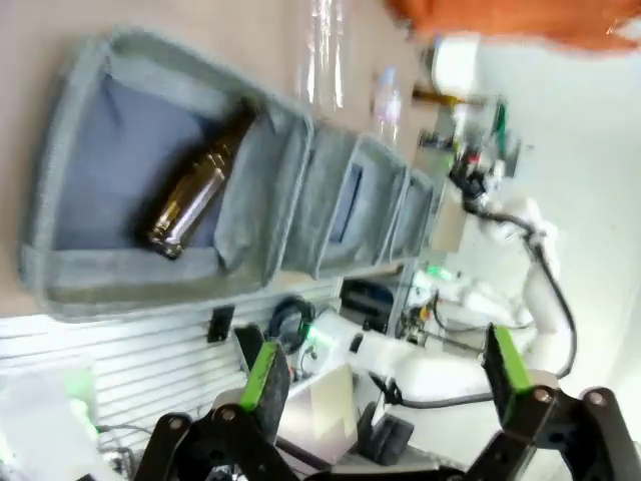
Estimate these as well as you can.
The distance from the camera to the spot at x=97, y=57 is 0.19 metres.
From the lens, the spot at x=579, y=110 is about 2.48 metres away.
Between the spot at x=156, y=233 and the spot at x=114, y=76, the distance is 0.15 metres.
The distance between the lens and the spot at x=99, y=280 is 0.31 metres.
